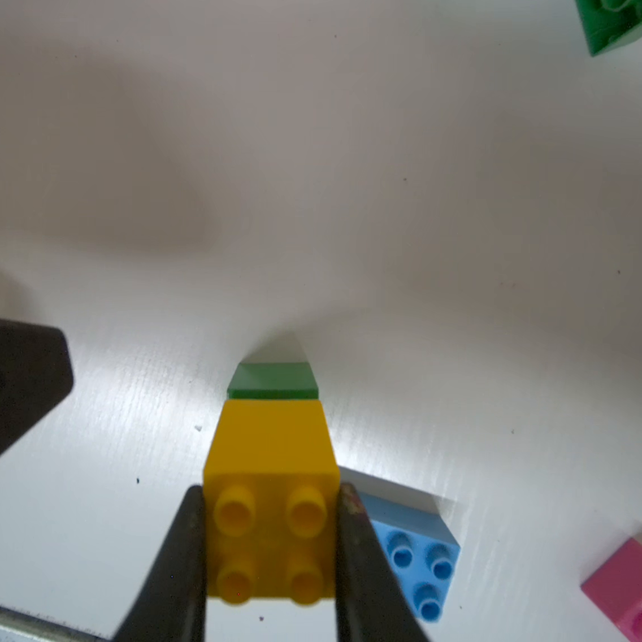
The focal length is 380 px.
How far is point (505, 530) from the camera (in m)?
0.170
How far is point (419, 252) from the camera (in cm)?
16.6
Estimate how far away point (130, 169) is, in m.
0.164
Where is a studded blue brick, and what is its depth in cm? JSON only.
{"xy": [415, 537], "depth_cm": 15.2}
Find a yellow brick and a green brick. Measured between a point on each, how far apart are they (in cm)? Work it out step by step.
Yellow brick: at (272, 468), depth: about 8.6 cm
Green brick: at (260, 381), depth: about 14.8 cm
Difference in the image plane: about 0.6 cm
Depth difference = 14.8 - 8.6 = 6.2 cm
Total distance = sqrt(difference in the image plane^2 + depth difference^2) = sqrt(0.6^2 + 6.2^2) = 6.2 cm
